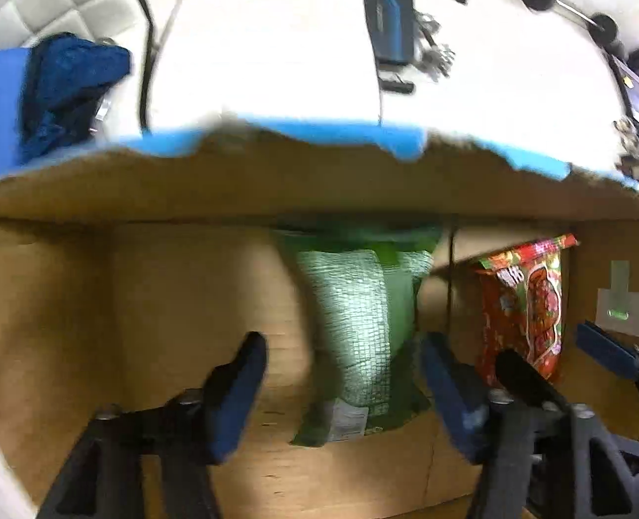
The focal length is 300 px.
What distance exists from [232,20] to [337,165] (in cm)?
63.5

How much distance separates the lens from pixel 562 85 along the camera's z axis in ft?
3.26

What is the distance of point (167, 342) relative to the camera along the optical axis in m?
0.16

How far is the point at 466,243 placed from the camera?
0.16m

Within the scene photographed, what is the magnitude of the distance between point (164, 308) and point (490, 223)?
0.20 meters

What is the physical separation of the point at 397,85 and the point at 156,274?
101.2 cm

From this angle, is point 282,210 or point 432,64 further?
point 432,64

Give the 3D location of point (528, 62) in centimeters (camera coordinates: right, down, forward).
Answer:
(98.2, -95.9, 96.3)

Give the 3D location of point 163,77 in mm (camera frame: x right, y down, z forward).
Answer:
(-316, -357, 462)

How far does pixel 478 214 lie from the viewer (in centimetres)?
15.1

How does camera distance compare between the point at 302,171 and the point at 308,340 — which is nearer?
the point at 302,171

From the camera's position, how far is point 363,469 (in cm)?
17.7

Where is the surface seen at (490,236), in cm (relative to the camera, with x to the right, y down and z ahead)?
(10.3, -1.4, 16.2)

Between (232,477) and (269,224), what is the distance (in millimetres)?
178

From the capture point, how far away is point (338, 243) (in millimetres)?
142

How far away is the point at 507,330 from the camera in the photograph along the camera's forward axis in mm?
146

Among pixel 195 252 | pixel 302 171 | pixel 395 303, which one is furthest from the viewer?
pixel 195 252

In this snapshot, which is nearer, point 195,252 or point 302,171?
point 302,171

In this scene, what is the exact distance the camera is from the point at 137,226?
152 millimetres

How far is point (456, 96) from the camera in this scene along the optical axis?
0.92 metres

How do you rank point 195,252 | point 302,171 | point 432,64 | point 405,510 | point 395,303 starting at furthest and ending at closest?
point 432,64 → point 405,510 → point 195,252 → point 395,303 → point 302,171

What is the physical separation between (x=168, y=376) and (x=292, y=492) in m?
0.12

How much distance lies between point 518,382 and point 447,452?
0.445 ft
